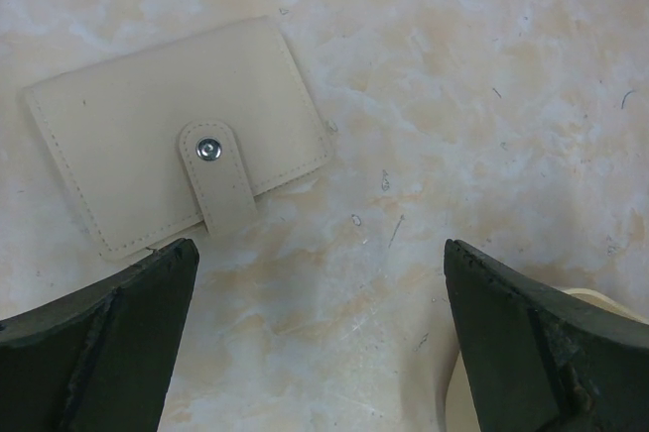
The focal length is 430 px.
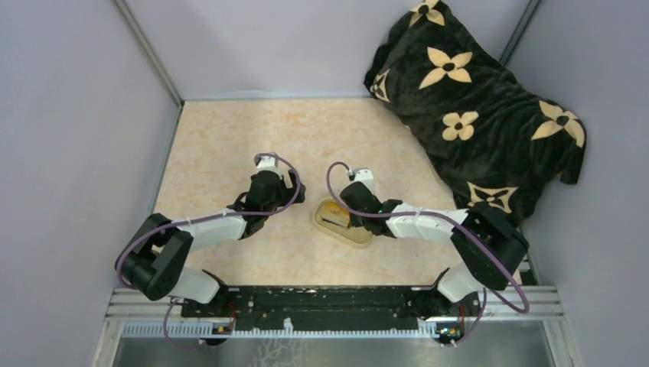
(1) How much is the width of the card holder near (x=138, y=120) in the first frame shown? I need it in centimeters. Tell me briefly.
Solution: Approximately 10.5 centimetres.
